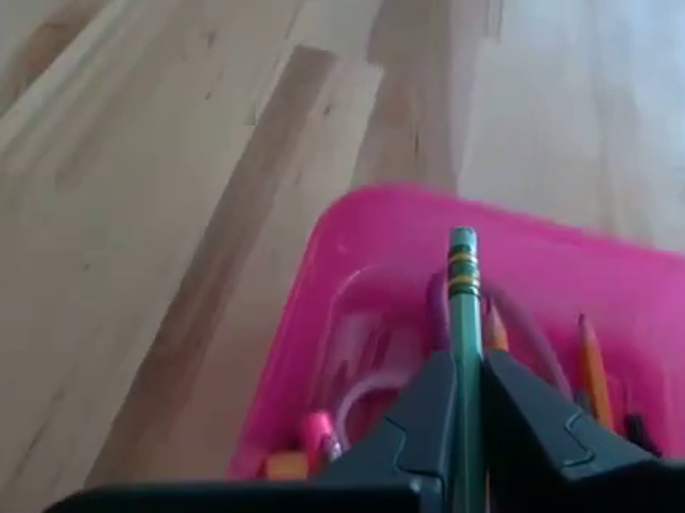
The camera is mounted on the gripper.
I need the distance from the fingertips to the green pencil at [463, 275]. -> Estimated at 2.1cm.
